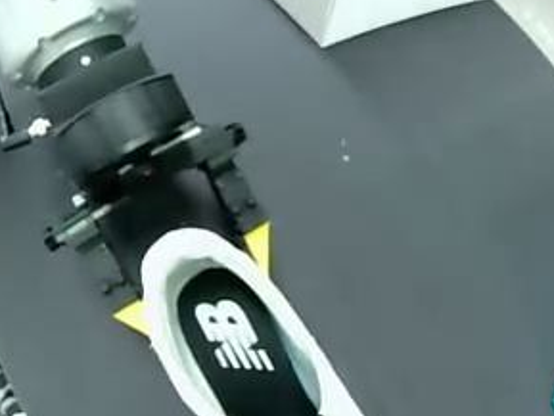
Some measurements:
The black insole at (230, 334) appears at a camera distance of 26 cm.
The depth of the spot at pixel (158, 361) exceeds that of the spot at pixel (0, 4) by 10 cm.
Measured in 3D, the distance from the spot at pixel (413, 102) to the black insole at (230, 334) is 28 cm.
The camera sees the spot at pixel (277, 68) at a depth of 38 cm.
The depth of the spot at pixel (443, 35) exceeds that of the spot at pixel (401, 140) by 6 cm.
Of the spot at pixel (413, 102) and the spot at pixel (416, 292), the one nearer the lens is the spot at pixel (416, 292).
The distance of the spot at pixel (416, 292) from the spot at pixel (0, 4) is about 36 cm.
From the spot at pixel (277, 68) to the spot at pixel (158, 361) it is 28 cm.
